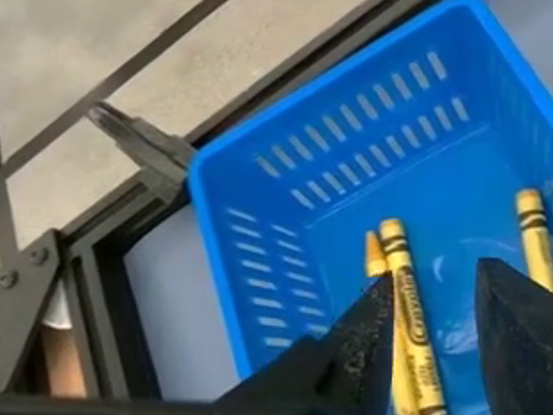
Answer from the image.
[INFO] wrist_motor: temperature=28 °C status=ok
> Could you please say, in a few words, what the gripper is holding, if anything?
Nothing, as far as I can see
> From the camera, how far is the spot at (x=40, y=371)? Roughly is fine.
About 281 mm
> Could you tell me how far apart the spot at (x=165, y=2) and the blue slotted plastic tray at (x=310, y=169) really are? Roughly is fine.
About 1597 mm
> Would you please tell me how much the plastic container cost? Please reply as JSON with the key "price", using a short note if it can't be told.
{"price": "cannot tell from the photo"}
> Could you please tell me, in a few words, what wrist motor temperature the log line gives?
28 °C
> Estimate the real-world distance between the spot at (x=59, y=163) and the spot at (x=305, y=29). Roughly is fine.
About 760 mm
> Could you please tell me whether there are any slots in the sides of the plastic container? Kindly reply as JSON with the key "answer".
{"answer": "yes"}
